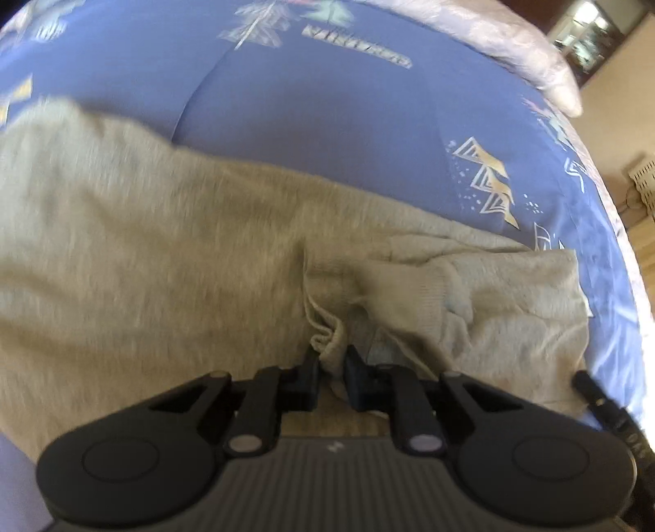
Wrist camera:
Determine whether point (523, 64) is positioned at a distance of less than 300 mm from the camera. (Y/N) N
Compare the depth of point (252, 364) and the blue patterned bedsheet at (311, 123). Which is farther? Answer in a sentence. I think the blue patterned bedsheet at (311, 123).
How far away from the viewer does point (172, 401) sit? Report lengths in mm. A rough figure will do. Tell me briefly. Approximately 75 mm.
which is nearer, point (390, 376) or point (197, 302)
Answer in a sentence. Point (390, 376) is nearer the lens.
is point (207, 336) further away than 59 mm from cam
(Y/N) Y
